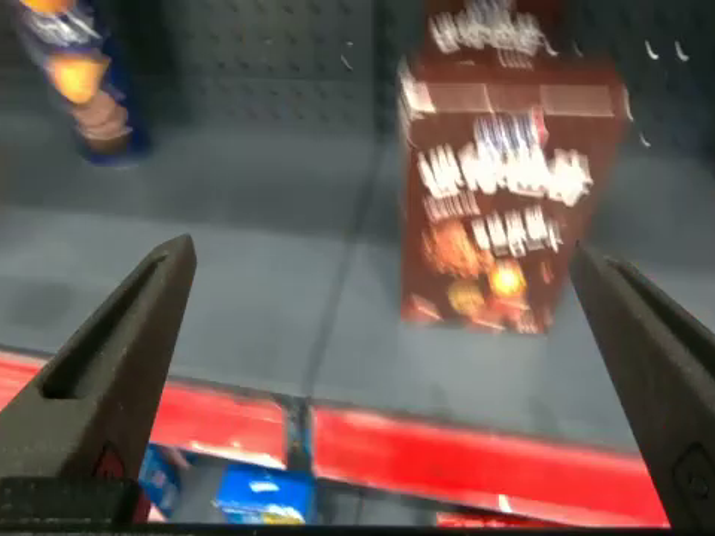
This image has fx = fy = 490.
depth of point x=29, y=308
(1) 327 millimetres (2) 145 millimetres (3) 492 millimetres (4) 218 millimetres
(1) 327 millimetres

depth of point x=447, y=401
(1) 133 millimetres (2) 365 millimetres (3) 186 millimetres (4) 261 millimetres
(4) 261 millimetres

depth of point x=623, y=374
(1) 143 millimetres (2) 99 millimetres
(2) 99 millimetres

